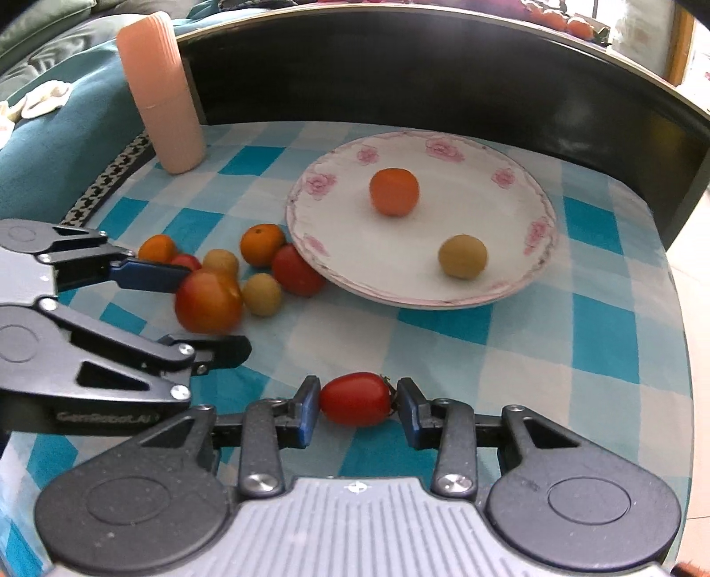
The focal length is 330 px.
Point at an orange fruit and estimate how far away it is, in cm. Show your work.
Location: (262, 241)
Edge pixels: (248, 263), (274, 224)
Apparent size = sqrt((274 - 248)^2 + (263 - 224)^2) = 47 px
True size: about 3.2 cm
Depth = focal length * true size / apparent size = 330 * 3.2 / 47 = 22.5 cm
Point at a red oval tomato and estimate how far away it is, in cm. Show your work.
Location: (356, 399)
Edge pixels: (355, 373), (355, 426)
Apparent size = 426 - 373 = 53 px
True size: about 2.2 cm
Depth = focal length * true size / apparent size = 330 * 2.2 / 53 = 13.7 cm
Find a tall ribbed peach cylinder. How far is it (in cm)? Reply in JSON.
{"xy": [151, 96], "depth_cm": 22.2}
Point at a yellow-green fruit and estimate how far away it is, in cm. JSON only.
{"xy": [462, 255], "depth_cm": 18.2}
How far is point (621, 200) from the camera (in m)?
0.232
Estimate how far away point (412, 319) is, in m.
0.191
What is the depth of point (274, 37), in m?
0.243
